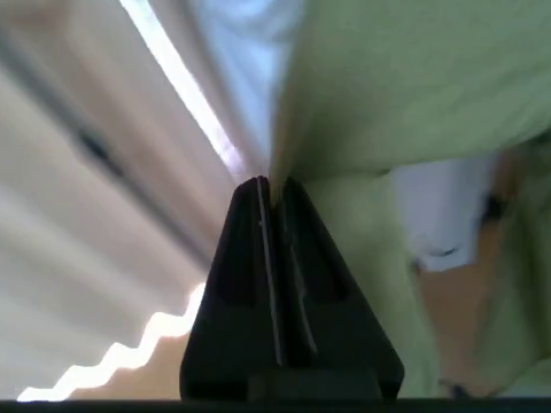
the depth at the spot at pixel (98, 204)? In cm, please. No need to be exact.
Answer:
84 cm
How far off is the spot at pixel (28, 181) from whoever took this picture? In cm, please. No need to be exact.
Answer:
69 cm
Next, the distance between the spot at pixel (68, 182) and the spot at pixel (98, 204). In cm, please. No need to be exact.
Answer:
9 cm
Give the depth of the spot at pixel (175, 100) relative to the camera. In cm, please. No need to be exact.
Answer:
72 cm
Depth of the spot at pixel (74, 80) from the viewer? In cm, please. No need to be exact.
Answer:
63 cm
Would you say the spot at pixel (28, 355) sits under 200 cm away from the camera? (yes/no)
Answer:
Yes
